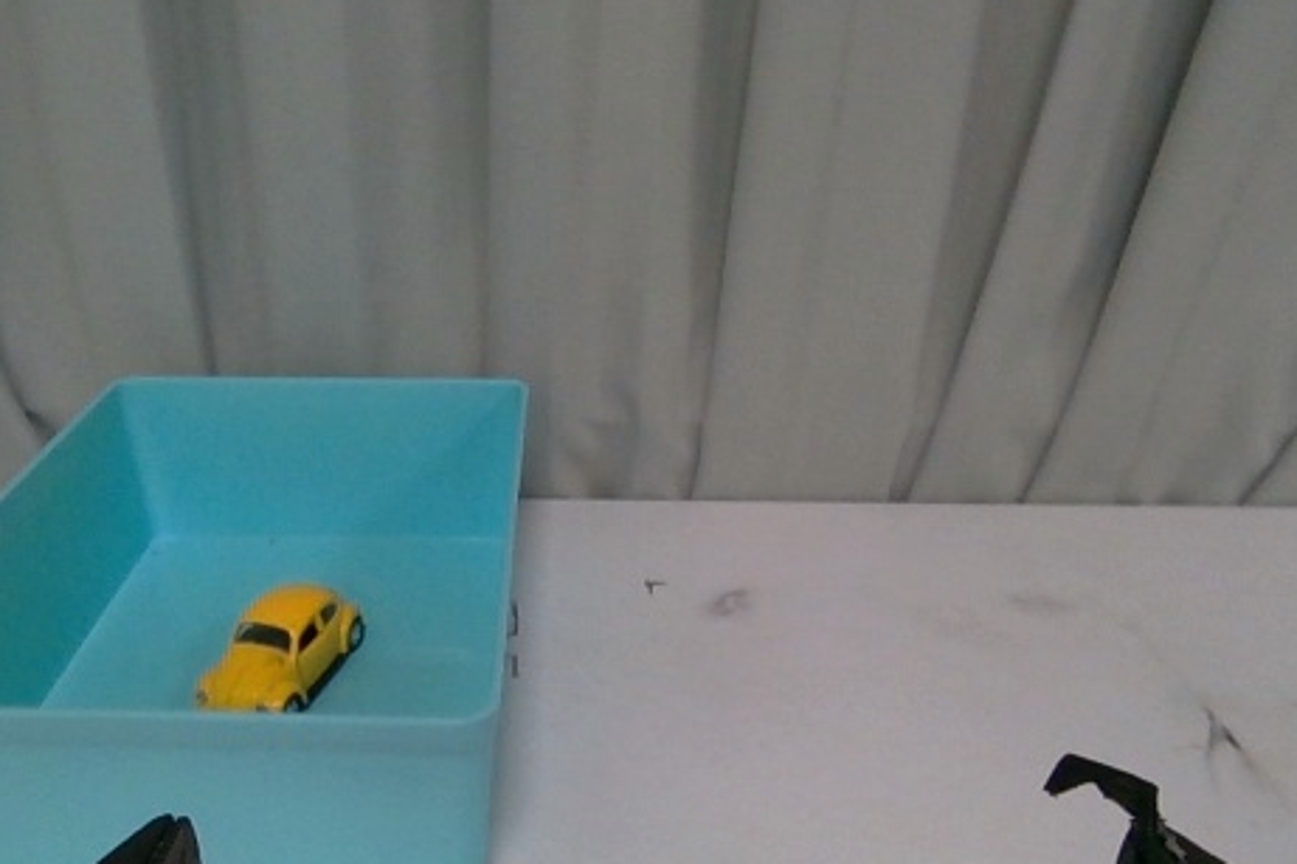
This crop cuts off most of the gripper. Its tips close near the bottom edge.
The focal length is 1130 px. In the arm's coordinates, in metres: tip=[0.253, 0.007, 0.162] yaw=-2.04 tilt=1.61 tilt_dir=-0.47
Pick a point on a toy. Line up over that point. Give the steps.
Toy: pixel (299, 634)
Where the gripper would land: below the image
Error right in the image ≈ -0.110 m
Error up in the image ≈ 0.354 m
Image right, in the arm's axes = (cos(yaw), sin(yaw)) = (cos(-2.04), sin(-2.04)) = (-0.452, -0.892)
Image up, in the arm's axes = (-sin(yaw), cos(yaw)) = (0.892, -0.452)
Move = error right · image right + error up · image up = -0.110 · (-0.452, -0.892) + 0.354 · (0.892, -0.452) = (0.365, -0.062) m
New position = tip + move = (0.253, 0.007) + (0.365, -0.062) = (0.618, -0.055) m
Length of the move = √(0.365² + (-0.062)²) = 0.370 m
Lined up before the move (within 0.02 m)? 0.370 ≥ 0.02, so no
